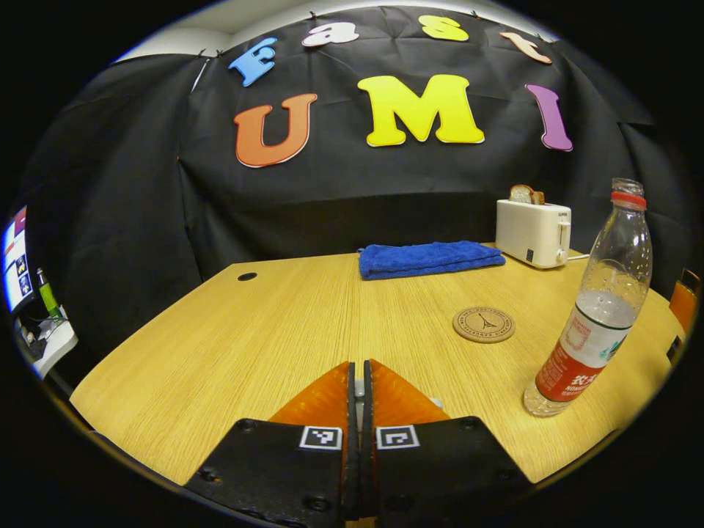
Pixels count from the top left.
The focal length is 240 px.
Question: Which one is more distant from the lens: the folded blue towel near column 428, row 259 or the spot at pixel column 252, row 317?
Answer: the folded blue towel near column 428, row 259

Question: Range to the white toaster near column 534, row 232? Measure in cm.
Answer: approx. 39.7 cm

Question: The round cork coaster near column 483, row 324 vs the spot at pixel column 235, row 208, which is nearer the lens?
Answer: the round cork coaster near column 483, row 324

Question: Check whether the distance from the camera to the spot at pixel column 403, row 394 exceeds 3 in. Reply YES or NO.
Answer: YES

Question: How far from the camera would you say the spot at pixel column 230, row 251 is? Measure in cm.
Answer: approx. 77.2 cm

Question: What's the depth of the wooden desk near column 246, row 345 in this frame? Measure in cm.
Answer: approx. 28.9 cm

